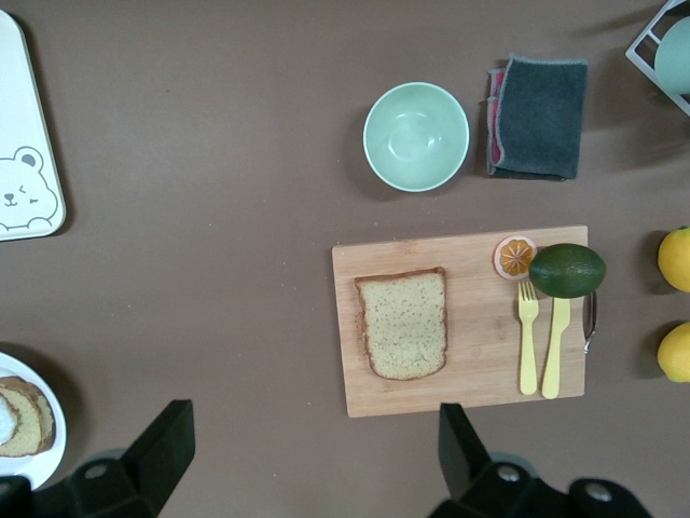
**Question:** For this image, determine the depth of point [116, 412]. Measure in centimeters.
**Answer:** Roughly 58.5 centimeters from the viewpoint.

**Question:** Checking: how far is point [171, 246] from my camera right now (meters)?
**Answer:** 0.543 meters or so.

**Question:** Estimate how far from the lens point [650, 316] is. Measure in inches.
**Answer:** About 22.2 inches.

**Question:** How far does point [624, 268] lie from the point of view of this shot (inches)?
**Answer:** Around 21.7 inches.

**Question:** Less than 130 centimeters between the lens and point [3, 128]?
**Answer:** yes

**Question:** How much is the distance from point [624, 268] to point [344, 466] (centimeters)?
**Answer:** About 47.5 centimeters, straight-line.

